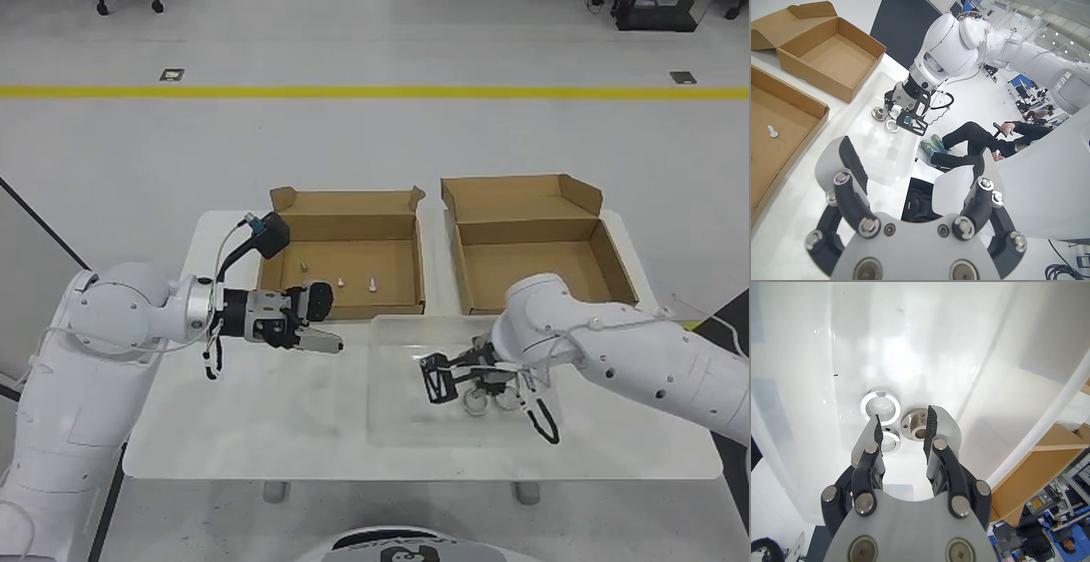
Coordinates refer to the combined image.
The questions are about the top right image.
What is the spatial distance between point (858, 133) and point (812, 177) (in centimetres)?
16.4

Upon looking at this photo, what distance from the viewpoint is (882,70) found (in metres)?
0.559

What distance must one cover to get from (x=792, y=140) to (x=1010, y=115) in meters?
5.616

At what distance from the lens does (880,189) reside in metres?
0.357

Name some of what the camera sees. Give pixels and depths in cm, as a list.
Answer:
- small teal label (910, 121): 27.6 cm

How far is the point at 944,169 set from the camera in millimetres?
1388

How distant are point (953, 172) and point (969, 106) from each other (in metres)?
2.663

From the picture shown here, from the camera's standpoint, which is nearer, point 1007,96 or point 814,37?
point 814,37

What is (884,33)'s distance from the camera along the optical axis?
0.976 meters

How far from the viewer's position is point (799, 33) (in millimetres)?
332

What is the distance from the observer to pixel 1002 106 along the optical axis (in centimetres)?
426.9

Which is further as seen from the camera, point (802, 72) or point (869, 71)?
point (869, 71)

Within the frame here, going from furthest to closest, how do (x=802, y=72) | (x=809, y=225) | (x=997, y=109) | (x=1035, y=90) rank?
(x=1035, y=90), (x=997, y=109), (x=802, y=72), (x=809, y=225)

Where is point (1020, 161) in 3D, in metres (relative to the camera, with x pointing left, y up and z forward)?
(-0.281, -0.053, 0.328)

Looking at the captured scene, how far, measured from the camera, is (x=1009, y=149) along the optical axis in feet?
3.646

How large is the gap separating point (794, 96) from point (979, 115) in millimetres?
3178

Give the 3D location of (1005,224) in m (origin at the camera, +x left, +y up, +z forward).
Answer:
(-0.053, -0.049, 0.072)

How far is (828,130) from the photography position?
13.48 inches
